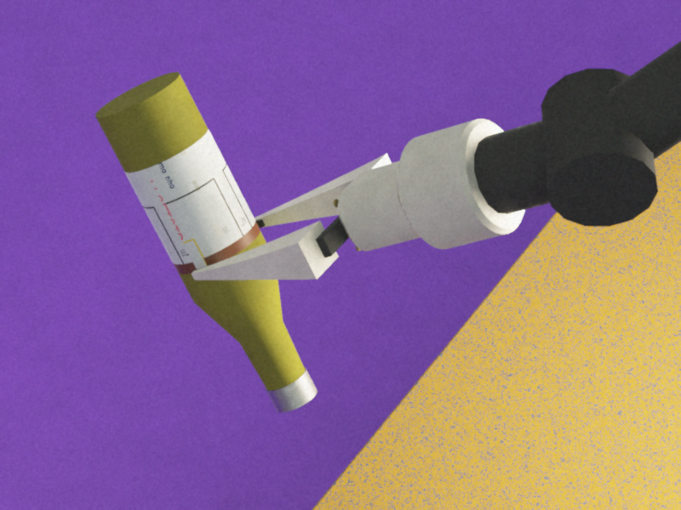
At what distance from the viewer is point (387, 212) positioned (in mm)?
1273

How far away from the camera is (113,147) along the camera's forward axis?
4.426 ft

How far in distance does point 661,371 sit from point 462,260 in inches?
35.74

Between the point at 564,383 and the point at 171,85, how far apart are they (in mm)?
567

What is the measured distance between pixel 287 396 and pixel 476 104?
59.20 inches

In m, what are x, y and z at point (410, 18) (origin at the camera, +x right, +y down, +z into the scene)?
(0.098, -0.330, 2.968)

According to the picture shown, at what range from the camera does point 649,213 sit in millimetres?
1896

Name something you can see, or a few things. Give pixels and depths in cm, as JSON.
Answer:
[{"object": "bottle", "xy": [203, 223], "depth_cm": 134.8}]

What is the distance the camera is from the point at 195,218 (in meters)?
1.346

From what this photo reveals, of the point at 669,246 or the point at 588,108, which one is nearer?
the point at 588,108

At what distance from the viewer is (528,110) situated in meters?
2.851

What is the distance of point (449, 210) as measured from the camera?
1241mm

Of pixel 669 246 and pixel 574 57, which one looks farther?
pixel 574 57

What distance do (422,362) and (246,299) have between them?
47.93 inches

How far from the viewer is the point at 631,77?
1197 mm

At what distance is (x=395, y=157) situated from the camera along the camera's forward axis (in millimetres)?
2792

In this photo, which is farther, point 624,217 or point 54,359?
point 54,359

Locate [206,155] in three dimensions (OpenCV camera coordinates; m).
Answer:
(-0.085, -0.063, 1.347)
